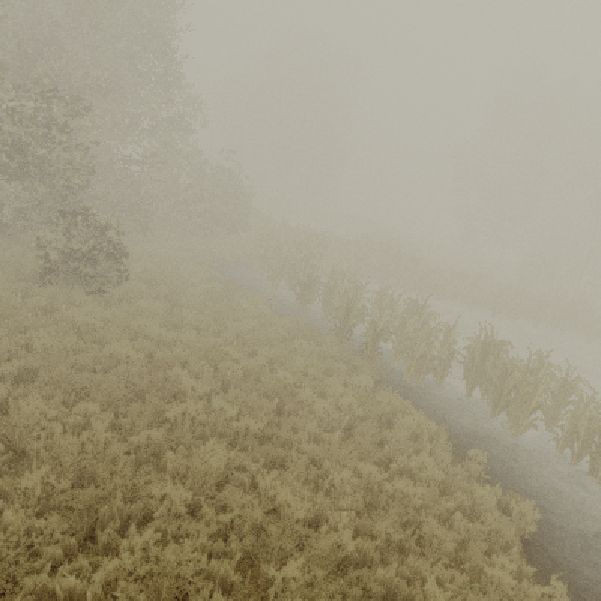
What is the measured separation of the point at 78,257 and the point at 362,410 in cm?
831

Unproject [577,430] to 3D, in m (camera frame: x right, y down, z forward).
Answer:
(6.87, 3.21, 11.07)

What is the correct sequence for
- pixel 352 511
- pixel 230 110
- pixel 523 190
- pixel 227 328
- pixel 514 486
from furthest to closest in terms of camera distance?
pixel 230 110
pixel 523 190
pixel 227 328
pixel 514 486
pixel 352 511

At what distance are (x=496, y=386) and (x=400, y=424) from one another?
148 inches

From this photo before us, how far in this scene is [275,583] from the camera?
519cm

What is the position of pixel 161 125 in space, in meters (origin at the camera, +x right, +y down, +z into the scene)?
(-5.85, -7.53, 21.93)

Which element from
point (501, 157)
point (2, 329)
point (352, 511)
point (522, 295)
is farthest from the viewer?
point (501, 157)

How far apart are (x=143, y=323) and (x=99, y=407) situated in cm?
345

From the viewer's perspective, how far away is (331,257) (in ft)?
85.1

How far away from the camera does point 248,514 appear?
6125 mm

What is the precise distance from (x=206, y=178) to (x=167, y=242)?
5986mm

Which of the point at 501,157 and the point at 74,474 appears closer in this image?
the point at 74,474

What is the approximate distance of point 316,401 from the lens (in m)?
9.50

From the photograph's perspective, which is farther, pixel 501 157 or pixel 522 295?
pixel 501 157

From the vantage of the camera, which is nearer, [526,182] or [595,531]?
[595,531]

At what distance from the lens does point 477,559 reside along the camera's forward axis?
6.32 metres

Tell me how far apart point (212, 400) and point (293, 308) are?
30.2 feet

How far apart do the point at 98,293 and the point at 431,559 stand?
1089 cm

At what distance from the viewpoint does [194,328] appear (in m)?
13.2

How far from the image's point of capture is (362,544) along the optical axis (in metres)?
6.27

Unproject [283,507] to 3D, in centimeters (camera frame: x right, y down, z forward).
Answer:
(-21, 283, 655)

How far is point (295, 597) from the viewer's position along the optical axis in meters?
5.21
